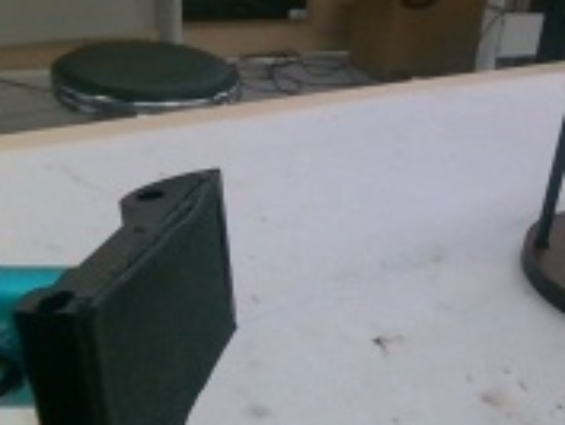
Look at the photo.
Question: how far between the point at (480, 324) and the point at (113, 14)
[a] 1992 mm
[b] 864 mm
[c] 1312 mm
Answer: a

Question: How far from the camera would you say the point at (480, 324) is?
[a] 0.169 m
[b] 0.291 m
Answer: b

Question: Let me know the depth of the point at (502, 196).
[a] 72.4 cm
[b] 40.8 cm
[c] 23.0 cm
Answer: b

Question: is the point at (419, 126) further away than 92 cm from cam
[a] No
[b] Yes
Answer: a

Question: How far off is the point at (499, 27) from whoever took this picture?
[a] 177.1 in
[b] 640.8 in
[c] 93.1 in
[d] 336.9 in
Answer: c

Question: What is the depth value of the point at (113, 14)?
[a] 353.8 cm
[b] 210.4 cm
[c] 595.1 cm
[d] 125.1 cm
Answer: b

